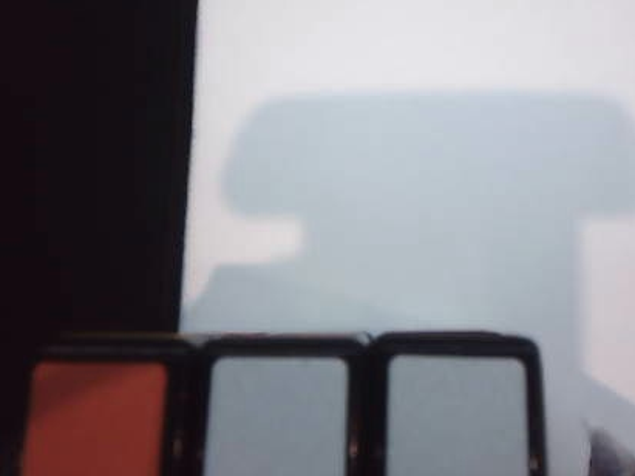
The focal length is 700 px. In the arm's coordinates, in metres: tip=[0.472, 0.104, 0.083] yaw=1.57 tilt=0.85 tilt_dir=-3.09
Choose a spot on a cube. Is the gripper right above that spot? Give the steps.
Cube: pixel (285, 427)
Where the gripper would land: (312, 429)
Error right in the image ≈ 0.000 m
Error up in the image ≈ 0.001 m
Image right, in the arm's axes = (cos(yaw), sin(yaw)) = (cos(1.57), sin(1.57)) = (0.001, 1.000)
Image up, in the arm's axes = (-sin(yaw), cos(yaw)) = (-1.000, 0.001)
Move = error right * image right + error up * image up = 0.000 * (0.001, 1.000) + 0.001 * (-1.000, 0.001) = (-0.001, 0.000) m
Goal = tip + move = (0.472, 0.104) + (-0.001, 0.000) = (0.471, 0.104) m
Distance to move = sqrt((-0.001)^2 + 0.000^2) = 0.001 m
Lined up (within 0.02 m)? 0.001 < 0.02, so yes
